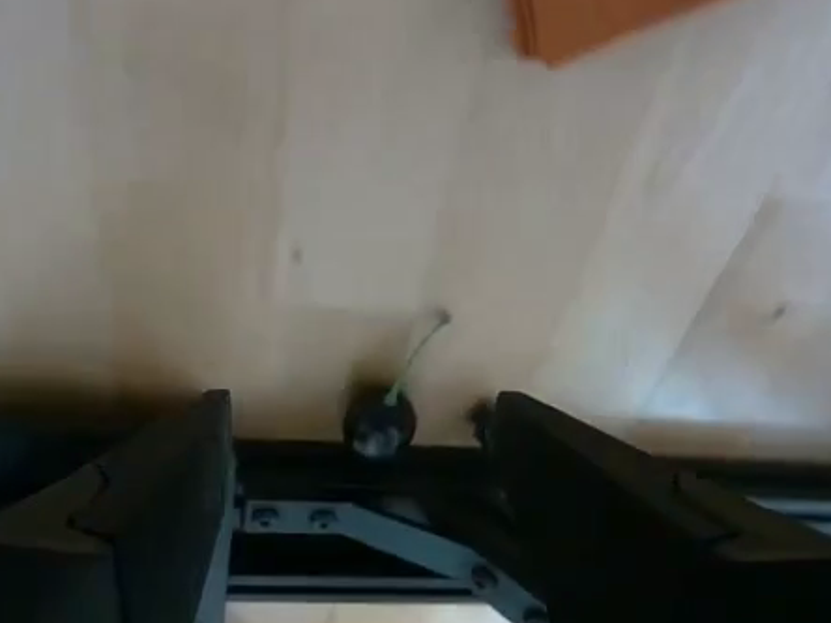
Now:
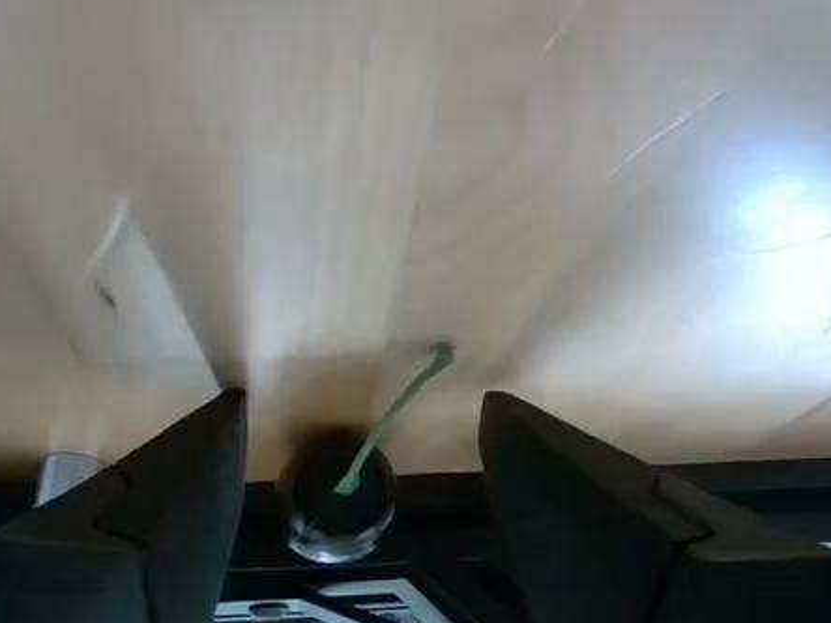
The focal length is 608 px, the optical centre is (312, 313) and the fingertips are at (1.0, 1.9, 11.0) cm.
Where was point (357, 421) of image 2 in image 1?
[393, 366]
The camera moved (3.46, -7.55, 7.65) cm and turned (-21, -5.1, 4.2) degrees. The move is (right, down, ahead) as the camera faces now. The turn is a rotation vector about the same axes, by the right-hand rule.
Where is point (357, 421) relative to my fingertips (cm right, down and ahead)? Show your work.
Match in image 1: (393, 366)
Lens distortion: small
With the camera's turn undone = (393, 366) rotated by (21, 5.1, -4.2) degrees = (449, 129)
Parallax in y = 129 - 421 = -292 px
Pixels from centre = 129 - 313 = -184 px
Depth = (focal length * move down - pixels from centre * move ahead) / parallax = (608 * (-7.55) - (-184) * 7.65) / (-292) = (-4590.4 - (-1407.6)) / (-292) = -3182.8 / (-292) = 10.9 cm
Right of the camera = (x - centre x) * depth / focal length = (357 - 312) * 10.9 / 608 = 0.8 cm
Down from the camera = (y - centre y) * depth / focal length = (421 - 313) * 10.9 / 608 = 1.9 cm
Offset = (right, down, depth) - fingertips = (0.8, 1.9, 10.9) - (1.0, 1.9, 11.0) = (-0.2, 0.0, -0.1) cm
Between the fingers? yes
